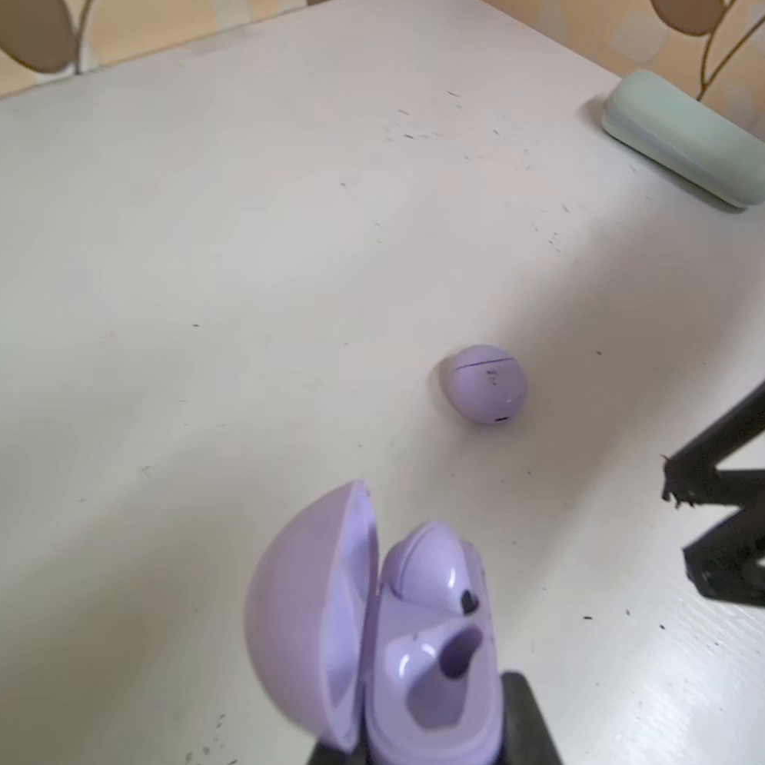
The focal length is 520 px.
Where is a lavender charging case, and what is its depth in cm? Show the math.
Location: (353, 652)
Opposite edges: (279, 534), (499, 748)
Size in the image = sqrt((499 - 279)**2 + (748 - 534)**2) = 307 px
Real size ~ 4.6 cm
Distance from the camera = focal length * real size / size in the image = 520 * 4.6 / 307 = 7.8 cm
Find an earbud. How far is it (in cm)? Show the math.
Location: (424, 559)
Opposite edges: (388, 585), (466, 563)
Size in the image = sqrt((466 - 388)**2 + (585 - 563)**2) = 81 px
Real size ~ 1.5 cm
Distance from the camera = focal length * real size / size in the image = 520 * 1.5 / 81 = 9.6 cm
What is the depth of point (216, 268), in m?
0.34
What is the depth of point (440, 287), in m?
0.37
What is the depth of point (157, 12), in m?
0.47
